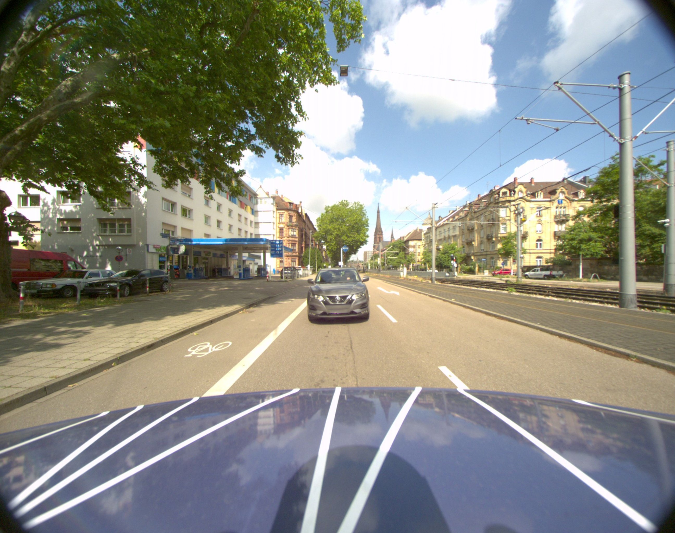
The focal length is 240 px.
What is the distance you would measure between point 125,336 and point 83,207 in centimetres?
2867

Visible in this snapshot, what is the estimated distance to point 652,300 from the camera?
33.6ft

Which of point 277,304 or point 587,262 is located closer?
point 277,304

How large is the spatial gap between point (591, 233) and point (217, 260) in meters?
48.6

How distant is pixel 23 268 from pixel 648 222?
4965 centimetres

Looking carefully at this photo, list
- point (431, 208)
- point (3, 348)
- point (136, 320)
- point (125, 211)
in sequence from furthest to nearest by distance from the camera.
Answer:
1. point (125, 211)
2. point (431, 208)
3. point (136, 320)
4. point (3, 348)

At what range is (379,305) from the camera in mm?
10095

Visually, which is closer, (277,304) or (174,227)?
(277,304)

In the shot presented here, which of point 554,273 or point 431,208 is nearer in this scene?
point 431,208

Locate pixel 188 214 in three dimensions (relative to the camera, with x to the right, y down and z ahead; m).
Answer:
(-19.81, -7.26, 31.35)

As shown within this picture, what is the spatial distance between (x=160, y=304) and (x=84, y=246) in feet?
75.6

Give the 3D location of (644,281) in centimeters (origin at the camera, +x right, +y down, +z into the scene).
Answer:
(3005, 118, 2333)

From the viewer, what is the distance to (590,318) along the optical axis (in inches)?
263

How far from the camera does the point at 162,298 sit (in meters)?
12.0

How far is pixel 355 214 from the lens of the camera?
63.2 m

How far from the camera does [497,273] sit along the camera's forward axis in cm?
4807

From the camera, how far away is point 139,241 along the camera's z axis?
2408 centimetres

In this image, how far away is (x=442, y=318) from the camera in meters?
7.35

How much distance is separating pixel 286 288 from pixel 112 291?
10.1 m

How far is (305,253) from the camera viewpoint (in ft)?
189

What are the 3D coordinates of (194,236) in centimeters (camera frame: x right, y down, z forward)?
(-1948, -435, 3200)

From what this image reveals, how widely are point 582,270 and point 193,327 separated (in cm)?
4101

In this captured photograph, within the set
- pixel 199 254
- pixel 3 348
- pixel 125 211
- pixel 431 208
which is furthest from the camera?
pixel 199 254
